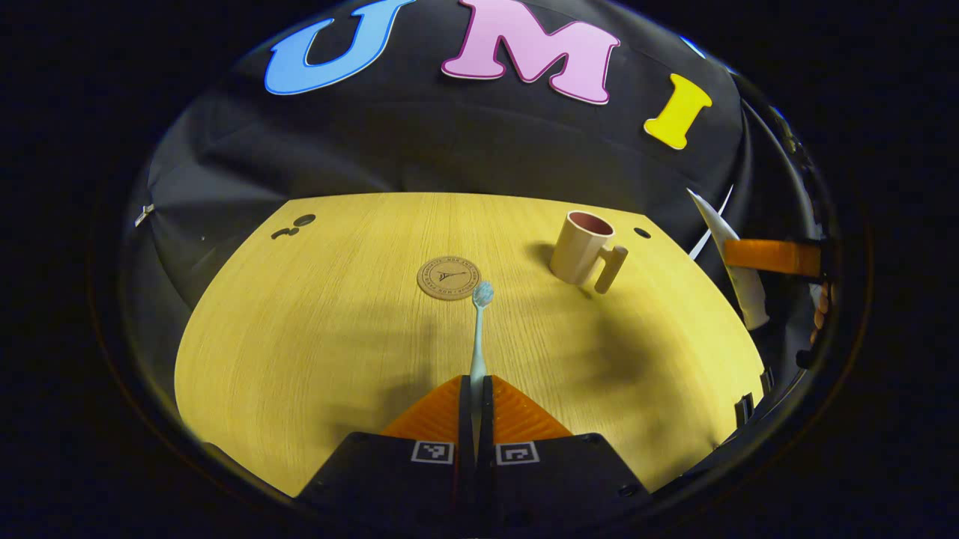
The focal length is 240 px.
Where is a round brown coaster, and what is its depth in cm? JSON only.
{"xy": [447, 275], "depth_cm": 32.5}
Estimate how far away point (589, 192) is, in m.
0.54
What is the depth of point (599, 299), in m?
0.32
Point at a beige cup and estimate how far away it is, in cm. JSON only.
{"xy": [574, 244], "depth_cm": 30.0}
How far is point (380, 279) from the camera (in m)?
0.31
